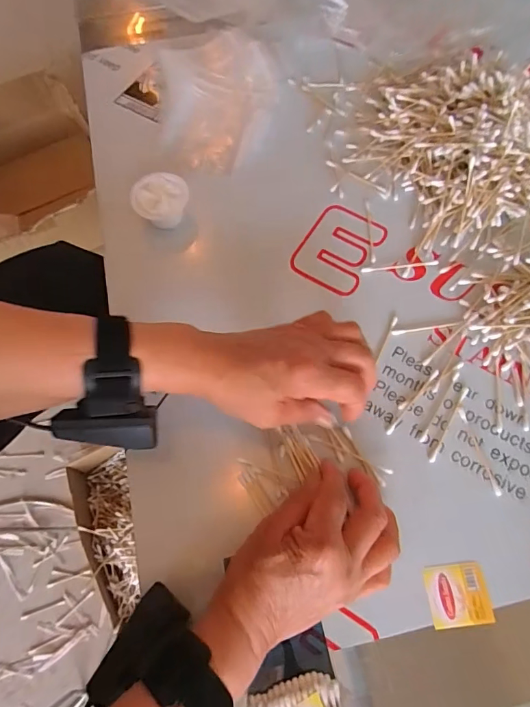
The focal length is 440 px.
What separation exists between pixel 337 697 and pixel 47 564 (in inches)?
24.36

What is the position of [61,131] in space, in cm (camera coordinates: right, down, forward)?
(-47.8, -52.1, 103.3)

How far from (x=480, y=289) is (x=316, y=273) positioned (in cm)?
14.9

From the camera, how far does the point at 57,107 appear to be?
0.990 metres

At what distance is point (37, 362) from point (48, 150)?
990 mm

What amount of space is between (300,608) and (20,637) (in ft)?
2.150

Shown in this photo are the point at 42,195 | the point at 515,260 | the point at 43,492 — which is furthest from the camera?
the point at 42,195

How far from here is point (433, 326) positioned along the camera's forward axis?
39.8 cm

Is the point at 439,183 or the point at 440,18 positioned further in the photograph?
the point at 440,18

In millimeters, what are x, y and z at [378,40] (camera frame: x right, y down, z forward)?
(136, -375, 527)

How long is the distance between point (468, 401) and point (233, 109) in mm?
389

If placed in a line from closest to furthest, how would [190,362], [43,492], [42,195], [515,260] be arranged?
[190,362] → [515,260] → [43,492] → [42,195]

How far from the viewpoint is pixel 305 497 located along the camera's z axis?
31.6 cm

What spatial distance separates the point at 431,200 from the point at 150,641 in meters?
0.438

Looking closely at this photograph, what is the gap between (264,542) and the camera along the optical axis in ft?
0.957

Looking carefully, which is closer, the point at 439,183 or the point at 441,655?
the point at 441,655

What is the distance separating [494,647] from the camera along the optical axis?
0.307 m

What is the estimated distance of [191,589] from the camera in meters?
0.330

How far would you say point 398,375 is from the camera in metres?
0.383

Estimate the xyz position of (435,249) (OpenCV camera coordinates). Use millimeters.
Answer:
(164, -100, 423)

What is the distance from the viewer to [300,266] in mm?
427

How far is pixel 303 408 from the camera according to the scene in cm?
31.7

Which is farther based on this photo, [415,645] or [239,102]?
[239,102]
